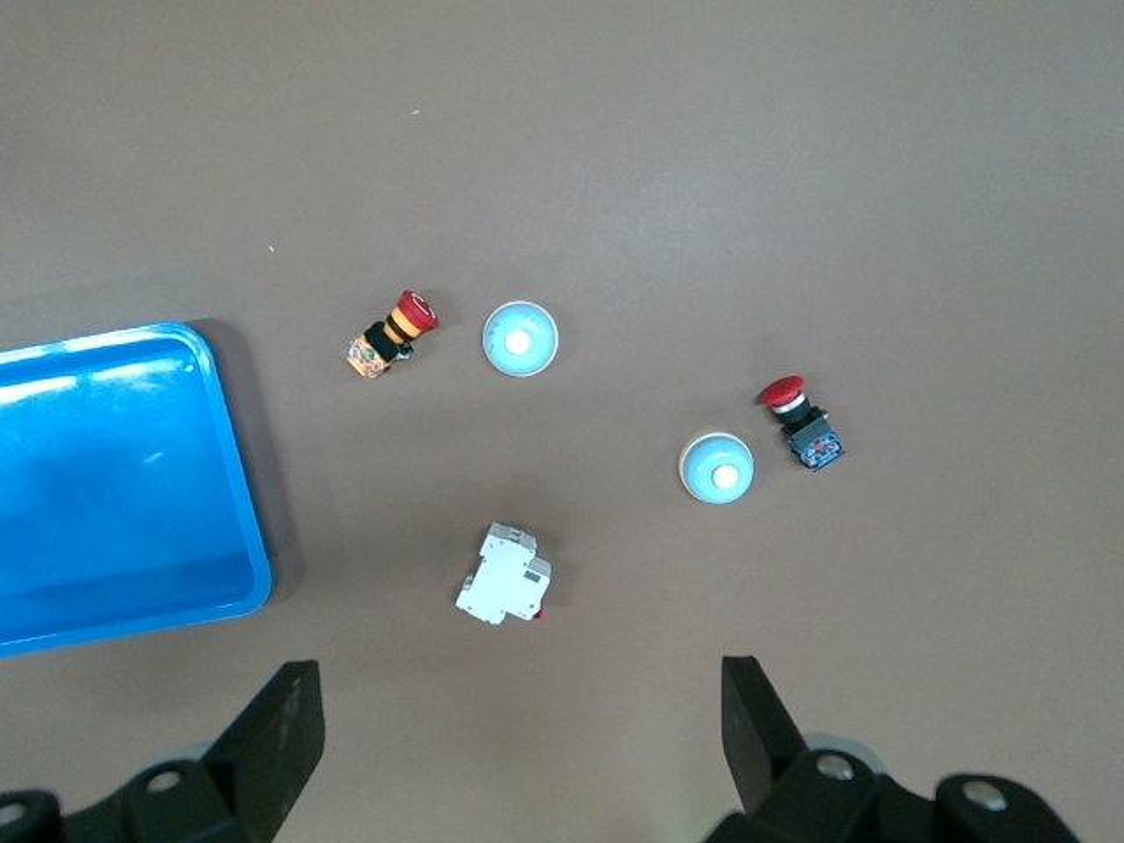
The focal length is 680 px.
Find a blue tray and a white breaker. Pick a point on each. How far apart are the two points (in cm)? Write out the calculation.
Blue tray: pixel (130, 534), depth ~ 61.8 cm
White breaker: pixel (510, 583), depth ~ 59.2 cm
Gap in the image plane ~ 35.2 cm
Depth gap = 61.8 - 59.2 = 2.6 cm
Distance = sqrt(gap in the image plane**2 + depth gap**2) = sqrt(35.2**2 + 2.6**2) = 35.3 cm
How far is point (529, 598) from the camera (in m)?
0.59
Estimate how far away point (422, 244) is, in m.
0.57
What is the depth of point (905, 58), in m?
0.55
